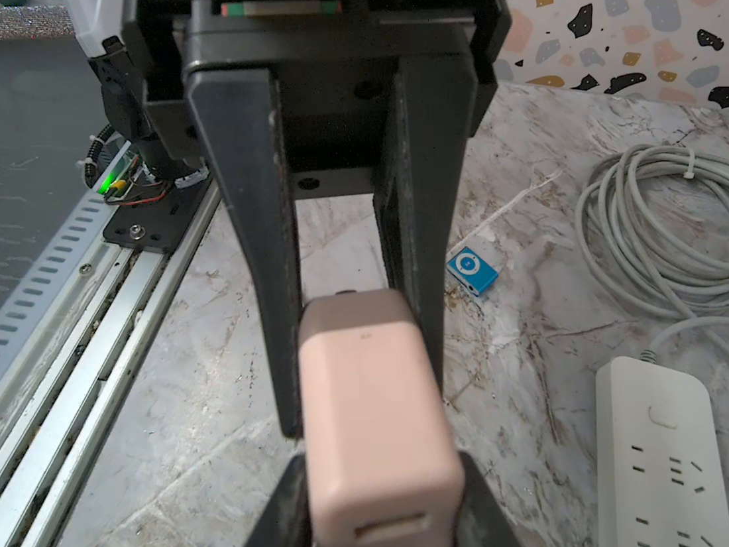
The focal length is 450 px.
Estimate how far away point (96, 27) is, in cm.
33.0
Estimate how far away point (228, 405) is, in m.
0.342
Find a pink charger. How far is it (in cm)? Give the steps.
Pixel: (384, 465)
Edges: (305, 456), (453, 435)
Span in the image = √((453 - 305)² + (456 - 435)²) = 149 px
Actual span ≈ 2.5 cm
Distance from the camera = focal length · actual span / span in the image = 450 · 2.5 / 149 = 7.6 cm
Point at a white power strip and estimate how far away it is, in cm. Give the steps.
Pixel: (667, 545)
Edges: (599, 494), (724, 488)
Span in the image = √((724 - 599)² + (494 - 488)²) = 125 px
Actual span ≈ 8.1 cm
Distance from the camera = focal length · actual span / span in the image = 450 · 8.1 / 125 = 29.2 cm
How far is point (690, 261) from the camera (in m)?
0.424
